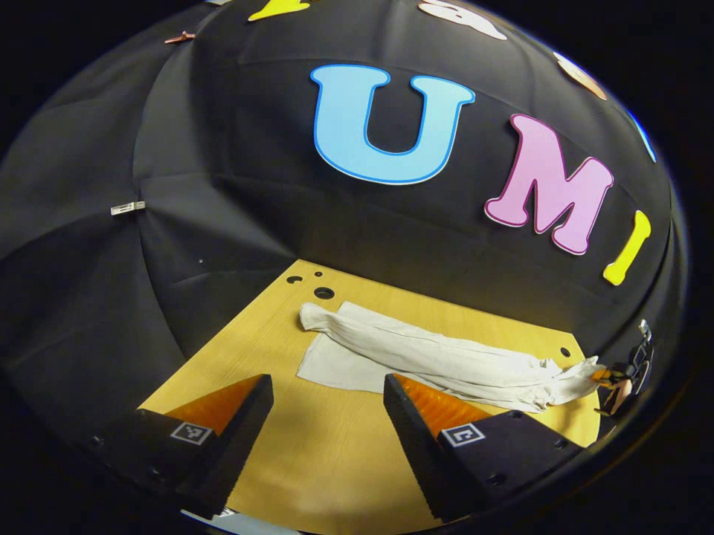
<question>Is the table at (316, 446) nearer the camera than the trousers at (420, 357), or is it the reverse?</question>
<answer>The table.</answer>
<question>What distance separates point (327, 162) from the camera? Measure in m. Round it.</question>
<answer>Approx. 0.48 metres.</answer>
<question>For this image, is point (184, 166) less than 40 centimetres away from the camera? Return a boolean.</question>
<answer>False</answer>
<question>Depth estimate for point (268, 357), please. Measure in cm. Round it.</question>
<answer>Approx. 39 centimetres.</answer>
